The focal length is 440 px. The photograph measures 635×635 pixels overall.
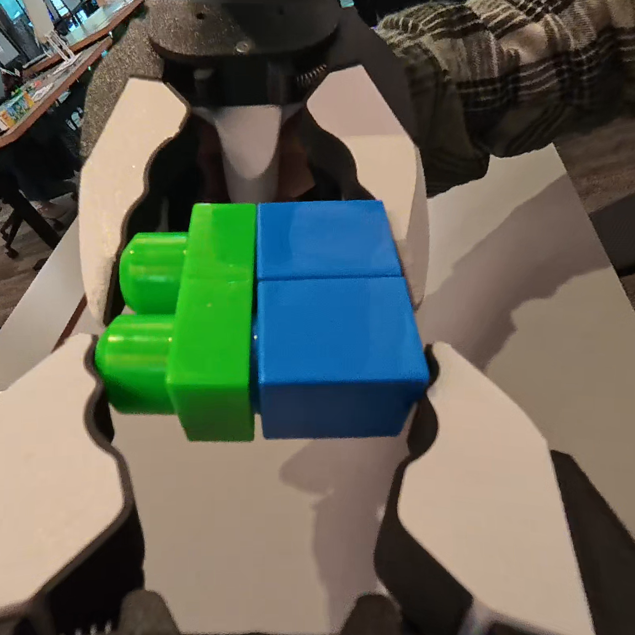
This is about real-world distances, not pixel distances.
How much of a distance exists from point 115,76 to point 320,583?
278mm

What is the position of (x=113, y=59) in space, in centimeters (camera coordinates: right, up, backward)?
(-7.6, 9.3, -16.7)

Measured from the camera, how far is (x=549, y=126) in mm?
327

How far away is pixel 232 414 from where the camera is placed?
4.05 inches

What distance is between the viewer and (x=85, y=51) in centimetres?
271.0

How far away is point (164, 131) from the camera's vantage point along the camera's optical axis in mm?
152

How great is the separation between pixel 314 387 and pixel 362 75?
0.409 ft

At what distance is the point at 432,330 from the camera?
0.372 m

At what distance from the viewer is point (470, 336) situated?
35.7 centimetres

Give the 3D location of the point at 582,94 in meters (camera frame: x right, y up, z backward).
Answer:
(0.159, 0.133, -0.315)

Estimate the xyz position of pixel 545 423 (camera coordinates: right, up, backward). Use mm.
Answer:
(140, -70, -292)

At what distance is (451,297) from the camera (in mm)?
390

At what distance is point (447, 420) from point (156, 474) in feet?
1.077

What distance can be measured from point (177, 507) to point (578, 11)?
41.3cm

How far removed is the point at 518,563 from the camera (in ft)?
0.216

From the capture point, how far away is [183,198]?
183 millimetres
